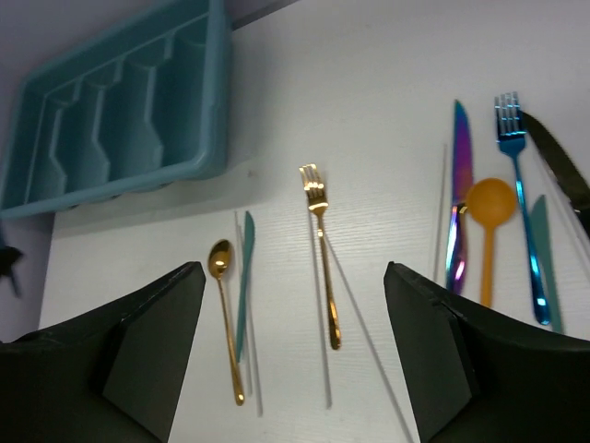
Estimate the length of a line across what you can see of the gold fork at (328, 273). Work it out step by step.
True span ≈ 20.6 cm
Endpoints: (309, 164), (340, 338)
Apparent span = √((340 − 309)² + (338 − 164)²) = 177 px
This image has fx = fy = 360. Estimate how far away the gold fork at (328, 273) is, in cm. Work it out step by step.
Depth = focal length × true span ÷ apparent span = 360 × 20.6 ÷ 177 = 41.9 cm
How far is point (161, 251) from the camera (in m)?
0.55
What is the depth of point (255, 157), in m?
0.50
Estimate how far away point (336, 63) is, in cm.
46.9
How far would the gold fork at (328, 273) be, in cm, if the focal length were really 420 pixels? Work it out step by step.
Depth = focal length × true span ÷ apparent span = 420 × 20.6 ÷ 177 = 48.9 cm
